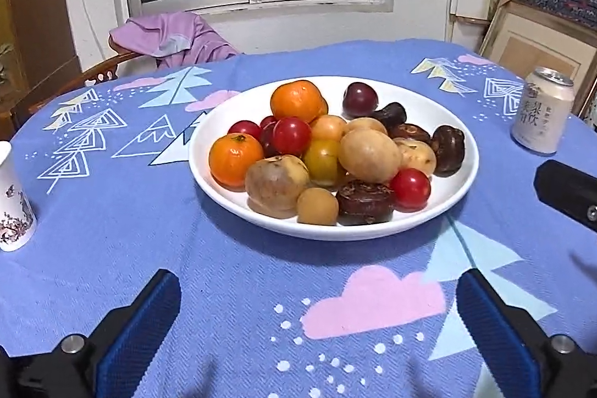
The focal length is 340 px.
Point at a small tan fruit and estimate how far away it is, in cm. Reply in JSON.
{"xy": [317, 206], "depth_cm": 22.1}
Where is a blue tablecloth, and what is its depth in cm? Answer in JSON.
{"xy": [224, 267], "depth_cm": 22.0}
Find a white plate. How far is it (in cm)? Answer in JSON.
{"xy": [465, 169], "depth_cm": 26.5}
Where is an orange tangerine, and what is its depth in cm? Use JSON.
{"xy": [235, 158], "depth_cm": 25.5}
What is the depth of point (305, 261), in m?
0.23
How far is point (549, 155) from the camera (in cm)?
33.4
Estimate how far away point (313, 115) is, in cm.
30.3
